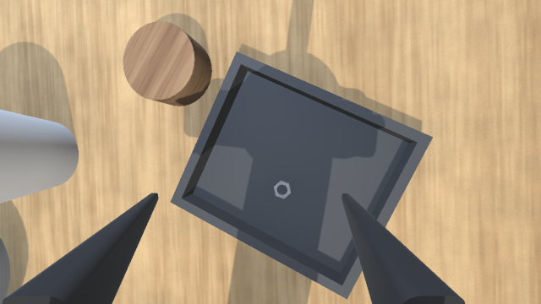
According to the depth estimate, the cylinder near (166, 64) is 21cm from the camera.
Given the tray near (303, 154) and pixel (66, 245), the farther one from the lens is pixel (66, 245).
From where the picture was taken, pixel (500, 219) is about 21cm away.
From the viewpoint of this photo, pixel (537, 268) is 20cm away.
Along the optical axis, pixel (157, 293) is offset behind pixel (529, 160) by 6cm.
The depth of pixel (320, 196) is 23cm.
